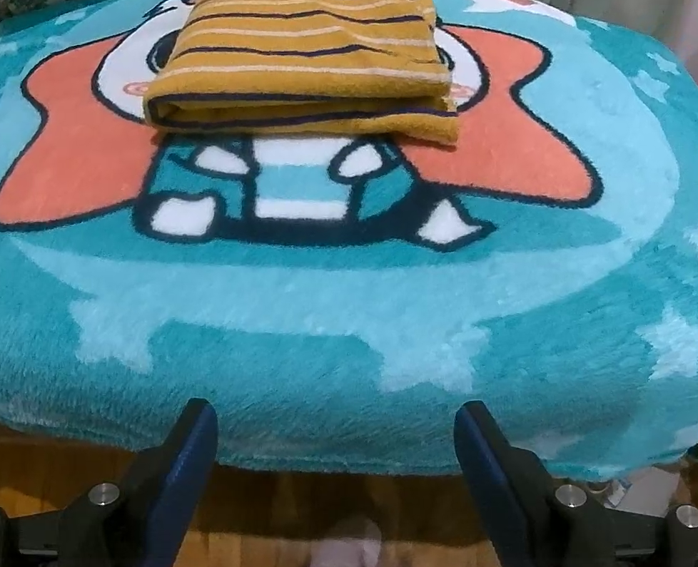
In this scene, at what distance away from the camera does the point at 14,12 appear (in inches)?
15.23

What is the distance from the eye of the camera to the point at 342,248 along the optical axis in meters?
0.23

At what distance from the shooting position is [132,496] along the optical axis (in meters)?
0.07

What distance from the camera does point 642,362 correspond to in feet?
0.68

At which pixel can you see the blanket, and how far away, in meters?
(343, 328), 0.207 meters

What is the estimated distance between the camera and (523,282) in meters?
0.23

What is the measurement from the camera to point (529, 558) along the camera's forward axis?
0.06 metres

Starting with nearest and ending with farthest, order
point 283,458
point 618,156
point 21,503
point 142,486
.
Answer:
point 142,486 < point 283,458 < point 618,156 < point 21,503

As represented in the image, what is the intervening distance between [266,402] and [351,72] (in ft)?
0.64

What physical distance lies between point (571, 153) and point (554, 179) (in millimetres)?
40

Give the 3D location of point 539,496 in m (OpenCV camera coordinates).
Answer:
(0.038, 0.042, 0.074)

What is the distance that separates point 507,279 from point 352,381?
0.328 ft

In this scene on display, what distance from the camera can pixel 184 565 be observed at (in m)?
0.71

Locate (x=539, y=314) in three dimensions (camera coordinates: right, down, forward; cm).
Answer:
(10.1, 1.6, 21.6)

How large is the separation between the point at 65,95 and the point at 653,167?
505 mm

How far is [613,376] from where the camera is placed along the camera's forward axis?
0.21 m

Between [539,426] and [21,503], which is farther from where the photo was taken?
[21,503]

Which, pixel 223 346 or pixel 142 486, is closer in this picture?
pixel 142 486
